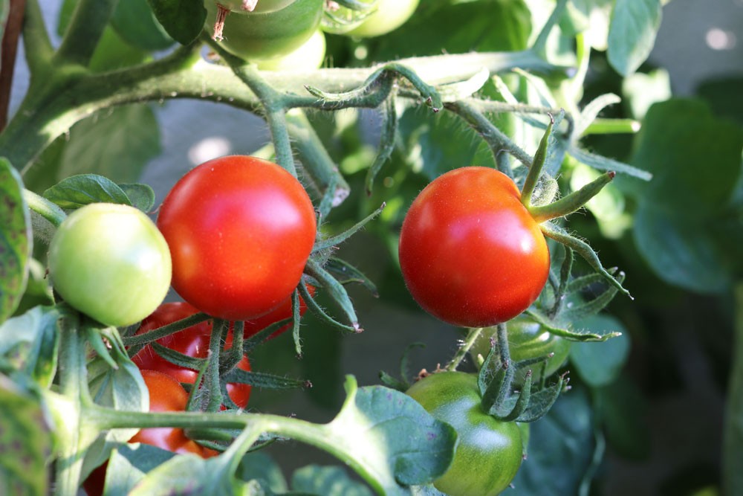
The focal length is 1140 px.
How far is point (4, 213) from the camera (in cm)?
22.4
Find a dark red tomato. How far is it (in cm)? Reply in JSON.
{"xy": [238, 236], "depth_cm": 25.3}
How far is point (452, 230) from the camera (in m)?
0.270
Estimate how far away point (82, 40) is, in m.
0.347
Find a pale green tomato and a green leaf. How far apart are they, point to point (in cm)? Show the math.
Pale green tomato: at (110, 262), depth ≈ 23.0 cm
Green leaf: at (391, 437), depth ≈ 24.7 cm
Offset across the image ≈ 6.9 cm
Depth offset = 24.7 - 23.0 = 1.7 cm
Straight-line distance = sqrt(offset across the image^2 + depth offset^2) = sqrt(6.9^2 + 1.7^2) = 7.1 cm
